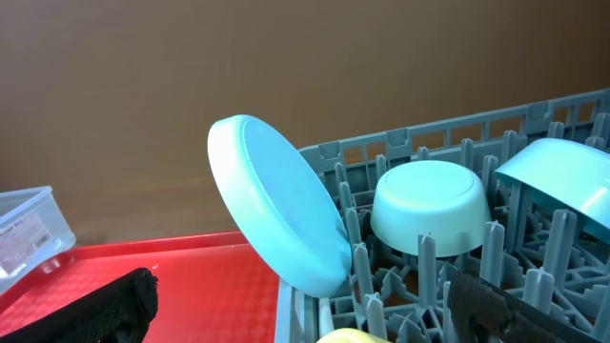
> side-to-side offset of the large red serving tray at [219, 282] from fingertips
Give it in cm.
10.1 left
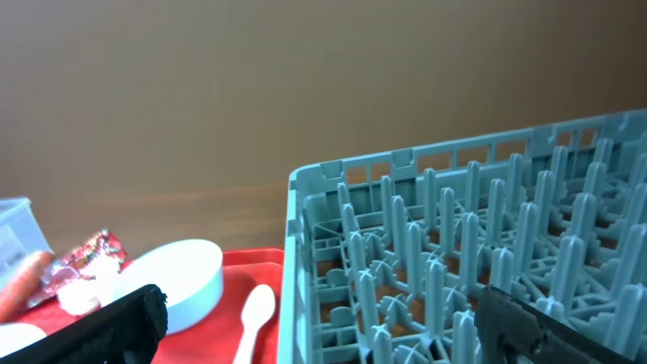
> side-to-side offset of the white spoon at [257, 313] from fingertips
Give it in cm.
6.6 left
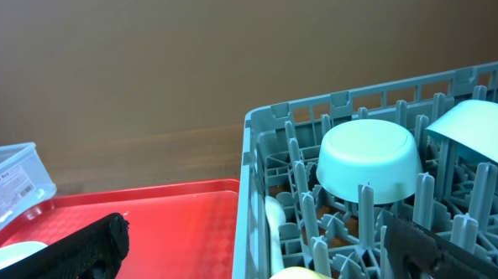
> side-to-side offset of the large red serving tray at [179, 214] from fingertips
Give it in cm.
11.3 left
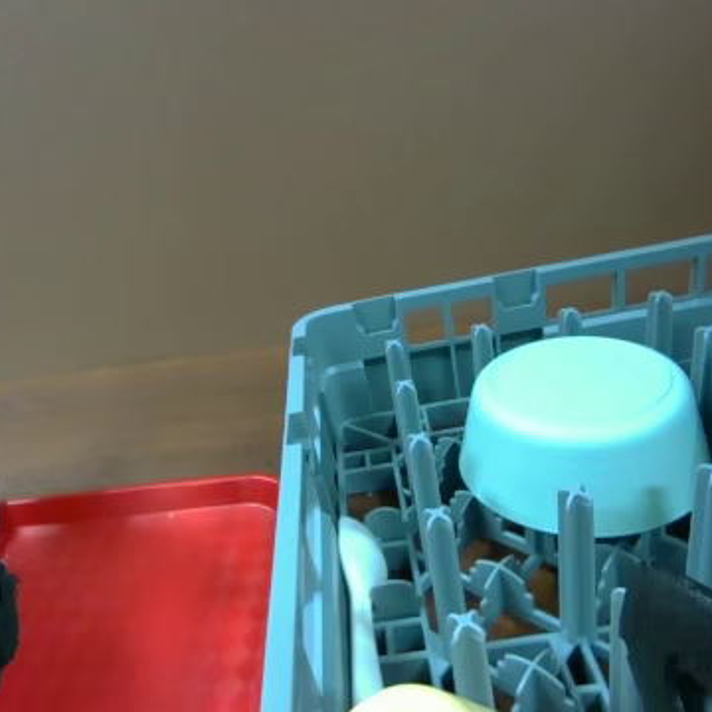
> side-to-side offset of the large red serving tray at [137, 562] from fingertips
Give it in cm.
11.2 left
